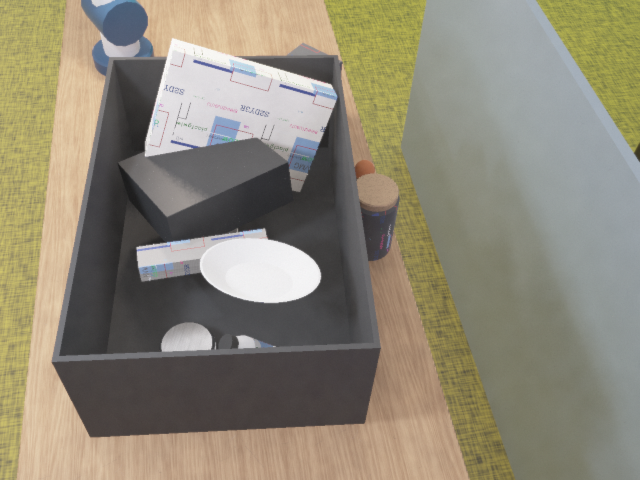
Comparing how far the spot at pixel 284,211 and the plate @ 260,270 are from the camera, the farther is the spot at pixel 284,211.
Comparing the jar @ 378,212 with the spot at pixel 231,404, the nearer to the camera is the spot at pixel 231,404.
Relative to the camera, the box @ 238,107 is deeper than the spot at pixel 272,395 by 20.1 cm.
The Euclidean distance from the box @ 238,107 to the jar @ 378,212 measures 28.8 cm.
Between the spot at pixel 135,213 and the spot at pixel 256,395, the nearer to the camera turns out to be the spot at pixel 256,395.
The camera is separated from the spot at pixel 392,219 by 116.3 cm.
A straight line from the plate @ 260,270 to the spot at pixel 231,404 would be 19.6 cm long.
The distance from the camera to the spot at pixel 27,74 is 250.9 cm.
